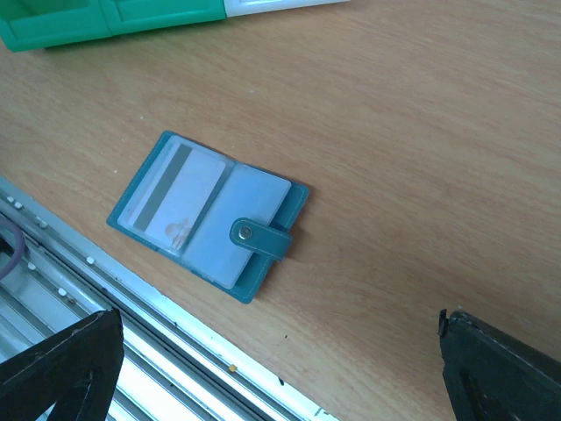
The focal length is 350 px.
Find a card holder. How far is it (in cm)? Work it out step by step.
Location: (216, 214)
Opposite edges: (180, 264), (239, 162)
Apparent span = sqrt((239 - 180)**2 + (264 - 162)**2) = 118 px
Physical span ~ 9.9 cm
Depth = focal length * physical span / apparent span = 350 * 9.9 / 118 = 29.4 cm
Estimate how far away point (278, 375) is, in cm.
25.6
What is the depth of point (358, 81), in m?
0.321
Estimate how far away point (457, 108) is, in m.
0.298
